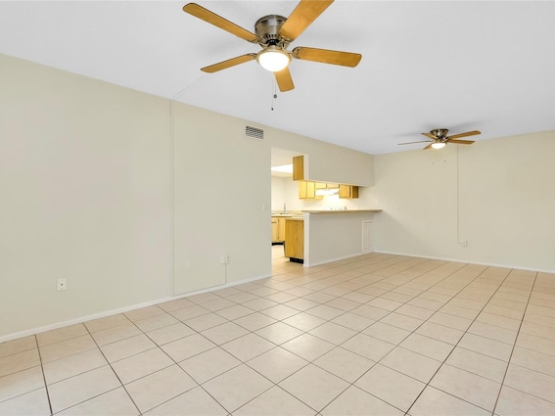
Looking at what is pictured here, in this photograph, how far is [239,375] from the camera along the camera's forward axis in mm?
1959

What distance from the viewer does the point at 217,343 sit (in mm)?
2429

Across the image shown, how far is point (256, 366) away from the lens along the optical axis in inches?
81.0

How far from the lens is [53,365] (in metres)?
2.15

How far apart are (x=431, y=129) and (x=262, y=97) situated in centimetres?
317

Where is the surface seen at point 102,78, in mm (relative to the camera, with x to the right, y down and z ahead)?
(-1898, -1404, 3018)

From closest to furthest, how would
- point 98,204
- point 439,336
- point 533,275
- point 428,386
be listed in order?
point 428,386, point 439,336, point 98,204, point 533,275

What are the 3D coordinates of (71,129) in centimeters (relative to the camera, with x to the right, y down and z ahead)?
(-212, -81, 288)

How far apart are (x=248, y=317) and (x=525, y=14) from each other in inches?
137

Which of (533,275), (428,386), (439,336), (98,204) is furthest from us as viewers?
(533,275)

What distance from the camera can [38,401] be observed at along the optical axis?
1.75 meters

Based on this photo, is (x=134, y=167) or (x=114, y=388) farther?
(x=134, y=167)

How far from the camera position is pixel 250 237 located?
4.37 meters

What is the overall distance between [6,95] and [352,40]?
10.3 ft

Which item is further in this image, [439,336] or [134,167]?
[134,167]

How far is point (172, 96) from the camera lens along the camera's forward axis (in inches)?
136

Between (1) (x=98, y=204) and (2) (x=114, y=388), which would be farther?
(1) (x=98, y=204)

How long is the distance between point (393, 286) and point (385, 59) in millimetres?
3100

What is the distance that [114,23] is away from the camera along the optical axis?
2.08 metres

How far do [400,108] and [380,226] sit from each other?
3.92 meters

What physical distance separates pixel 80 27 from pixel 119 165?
4.57 feet

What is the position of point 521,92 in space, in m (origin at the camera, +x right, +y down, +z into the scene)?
(2.94, -1.39, 3.14)

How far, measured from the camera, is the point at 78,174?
9.59 feet
